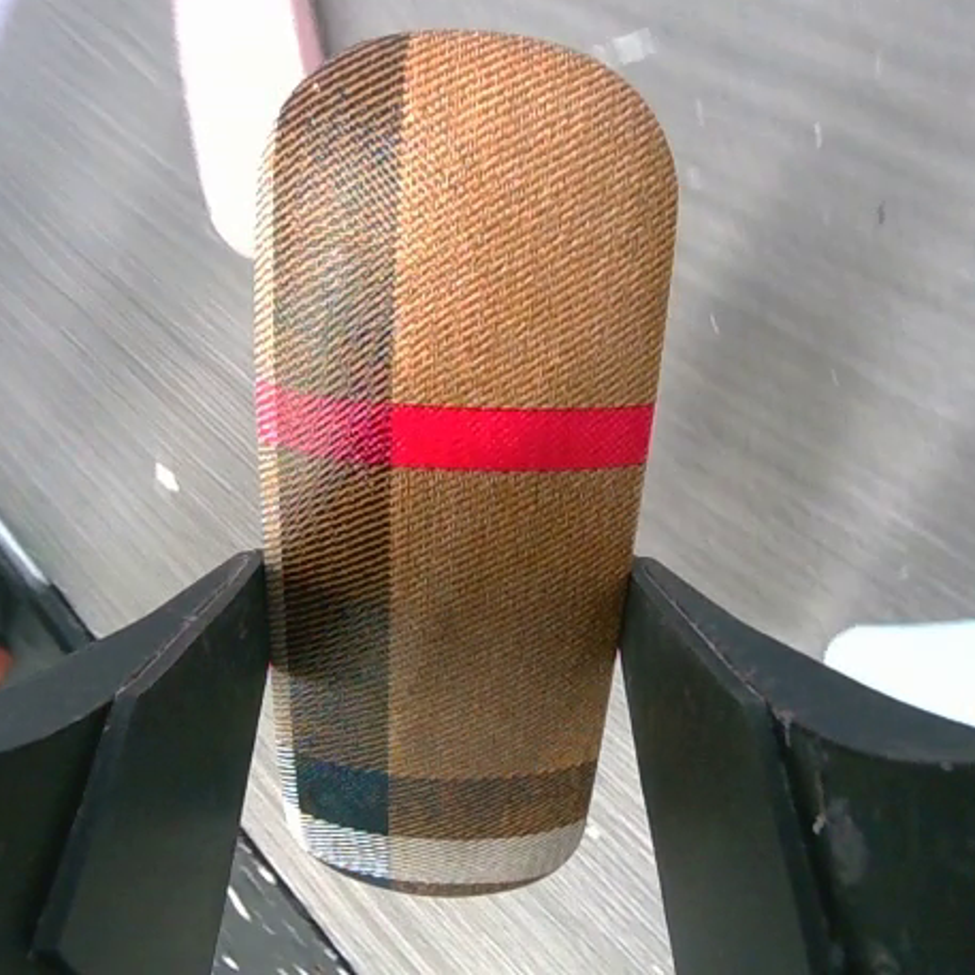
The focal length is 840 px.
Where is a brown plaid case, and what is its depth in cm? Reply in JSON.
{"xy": [466, 216], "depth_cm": 10.9}
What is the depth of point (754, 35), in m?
0.29
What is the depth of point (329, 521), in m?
0.13
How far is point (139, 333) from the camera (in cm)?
45.0
